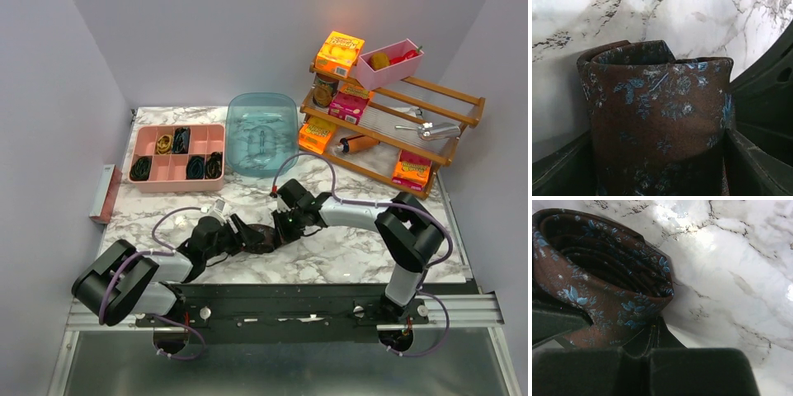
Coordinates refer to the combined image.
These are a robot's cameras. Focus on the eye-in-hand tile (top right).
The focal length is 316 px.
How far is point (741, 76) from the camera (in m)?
0.191
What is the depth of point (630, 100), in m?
0.107
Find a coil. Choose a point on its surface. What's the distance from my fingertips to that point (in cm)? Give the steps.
Where the fingertips would meet: at (660, 137), depth ~ 14.9 cm
Coil: at (656, 141), depth ~ 11.1 cm
Ahead = object depth - fingertip depth = 11.1 - 14.9 = -3.8 cm
Right of the fingertips ~ 0.0 cm
Down from the fingertips ~ -0.3 cm
Total distance = sqrt(ahead**2 + right**2 + down**2) = sqrt((-3.8)**2 + 0.0**2 + (-0.3)**2) = 3.8 cm
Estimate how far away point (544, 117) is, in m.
0.128
